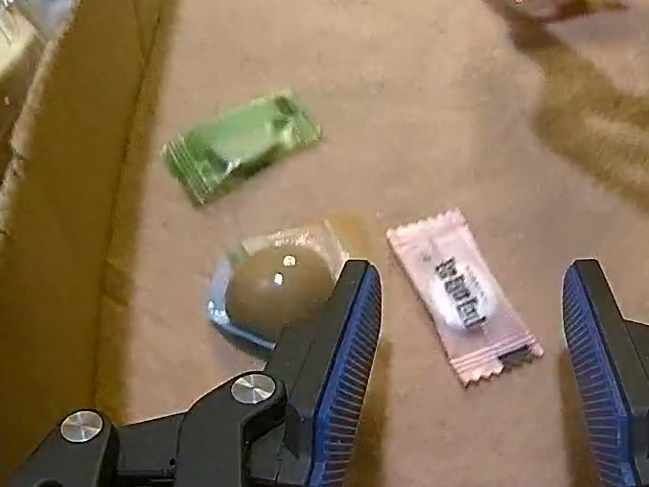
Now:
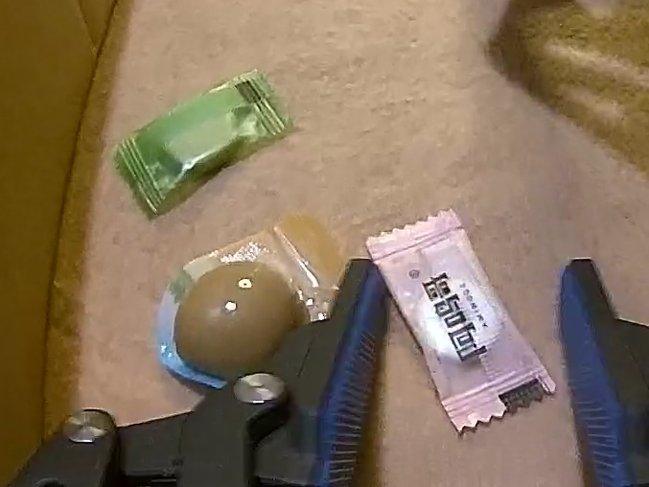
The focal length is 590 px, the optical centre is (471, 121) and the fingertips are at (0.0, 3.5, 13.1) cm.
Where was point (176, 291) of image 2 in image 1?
[234, 262]
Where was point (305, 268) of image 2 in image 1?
[341, 250]
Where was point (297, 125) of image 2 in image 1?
[327, 135]
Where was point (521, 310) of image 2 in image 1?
[515, 292]
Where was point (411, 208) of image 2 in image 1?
[424, 207]
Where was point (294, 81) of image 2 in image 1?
[323, 100]
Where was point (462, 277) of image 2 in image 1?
[466, 262]
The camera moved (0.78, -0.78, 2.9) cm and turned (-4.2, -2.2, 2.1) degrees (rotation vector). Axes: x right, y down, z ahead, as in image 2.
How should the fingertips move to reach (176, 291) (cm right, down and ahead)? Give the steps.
Same point in image 1: (234, 262)
Lens distortion: too large to triangulate
Depth by eye ≈ 11.6 cm
Right of the camera ≈ -6.6 cm
Down from the camera ≈ 3.8 cm
Offset = (right, down, depth) - fingertips = (-6.6, 3.8, 11.6) - (0.0, 3.5, 13.1) = (-6.6, 0.3, -1.5) cm
Is that point where the fingertips would close? no
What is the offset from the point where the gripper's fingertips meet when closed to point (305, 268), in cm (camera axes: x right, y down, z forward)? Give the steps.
Same point in image 1: (341, 250)
Lens distortion: small
With the camera's turn undone = (341, 250) rotated by (4.2, 2.2, -2.1) degrees = (370, 209)
Disparity in x = 370 - 305 = 65 px
Pixels from centre = 370 - 471 = -101 px
Depth = (focal length · move right - pixels from centre · move ahead) / disparity = (590 · 0.78 - (-101) · 2.9) / 65 = (460.2 - (-292.9)) / 65 = 753.1 / 65 = 11.6 cm
Right of the camera ≈ -3.4 cm
Down from the camera ≈ 3.0 cm
Offset = (right, down, depth) - fingertips = (-3.4, 3.0, 11.6) - (0.0, 3.5, 13.1) = (-3.4, -0.5, -1.5) cm
Is that point where the fingertips would close? maybe
